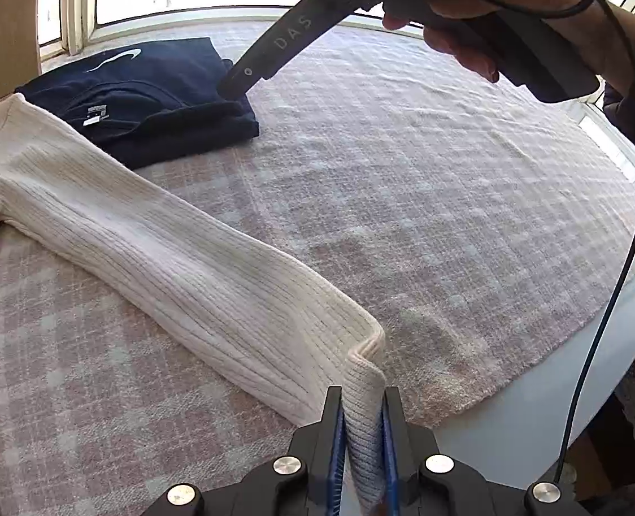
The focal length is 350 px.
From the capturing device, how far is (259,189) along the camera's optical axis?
28.7 centimetres

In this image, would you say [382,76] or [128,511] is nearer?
[128,511]

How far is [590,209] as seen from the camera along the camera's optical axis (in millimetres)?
426

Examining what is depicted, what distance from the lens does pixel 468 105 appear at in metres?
0.50

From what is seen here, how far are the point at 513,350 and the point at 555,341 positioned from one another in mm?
62

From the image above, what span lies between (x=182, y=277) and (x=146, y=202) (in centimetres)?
7.5

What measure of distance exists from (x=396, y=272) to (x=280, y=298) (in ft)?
0.36

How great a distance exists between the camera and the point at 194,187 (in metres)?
0.28

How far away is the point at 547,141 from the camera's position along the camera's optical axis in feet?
1.74

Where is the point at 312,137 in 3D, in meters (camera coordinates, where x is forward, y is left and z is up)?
(0.347, 0.008, 0.126)

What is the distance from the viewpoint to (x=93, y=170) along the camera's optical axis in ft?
0.74

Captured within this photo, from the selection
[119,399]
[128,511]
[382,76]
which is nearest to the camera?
[128,511]

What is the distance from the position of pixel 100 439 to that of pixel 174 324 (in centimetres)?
8.6

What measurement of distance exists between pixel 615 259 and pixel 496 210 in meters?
0.24

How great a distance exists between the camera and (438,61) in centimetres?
61.8

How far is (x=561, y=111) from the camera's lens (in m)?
0.72

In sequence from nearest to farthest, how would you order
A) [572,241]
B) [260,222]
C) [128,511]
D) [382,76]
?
[128,511] → [260,222] → [572,241] → [382,76]

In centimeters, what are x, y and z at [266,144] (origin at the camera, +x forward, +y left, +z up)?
(32.5, 5.2, 11.1)

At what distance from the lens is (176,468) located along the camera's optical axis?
156mm

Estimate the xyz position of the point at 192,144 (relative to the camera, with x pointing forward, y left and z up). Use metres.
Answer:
(0.288, 0.113, 0.104)

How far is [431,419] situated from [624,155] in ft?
4.15

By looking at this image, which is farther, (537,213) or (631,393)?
(631,393)

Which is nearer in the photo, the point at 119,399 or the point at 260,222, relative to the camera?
the point at 119,399
